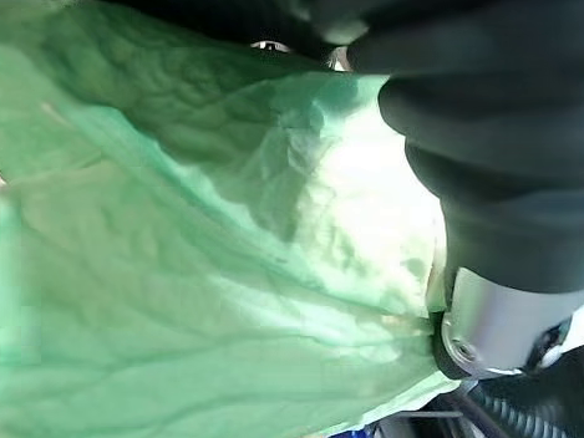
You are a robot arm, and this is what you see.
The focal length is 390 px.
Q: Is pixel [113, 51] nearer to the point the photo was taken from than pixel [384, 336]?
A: yes
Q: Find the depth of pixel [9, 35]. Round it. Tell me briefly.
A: From the lens, pixel [9, 35] is about 3 inches away.
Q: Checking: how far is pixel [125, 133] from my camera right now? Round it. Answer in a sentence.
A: As far as I can tell, pixel [125, 133] is 3 inches from the camera.
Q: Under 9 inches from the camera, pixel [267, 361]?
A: yes
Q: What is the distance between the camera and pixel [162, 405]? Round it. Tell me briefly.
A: From the lens, pixel [162, 405] is about 4 inches away.
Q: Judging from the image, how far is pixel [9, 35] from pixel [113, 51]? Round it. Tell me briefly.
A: As the crow flies, pixel [9, 35] to pixel [113, 51] is 1 inch.
